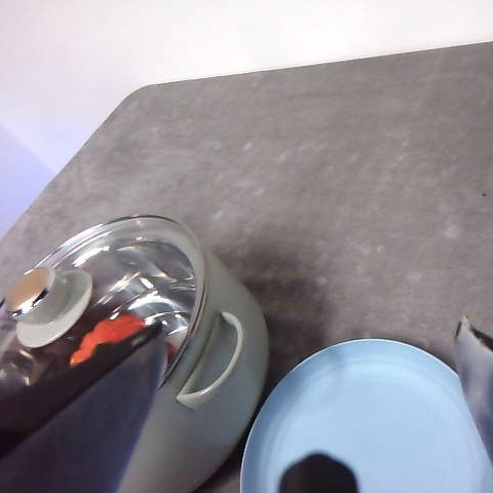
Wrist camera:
Does the end effector need a leftward or rightward shift to align with the plate @ x=375, y=411?
[a] right
[b] left
Answer: a
Compute the distance along the gripper's forward axis from the finger tips to the plate @ x=375, y=411.
[a] 20.3 in
[b] 12.7 in
[c] 7.9 in
Answer: c
In the gripper's camera frame: up or down to point at the plate @ x=375, y=411?
[a] down
[b] up
Answer: a
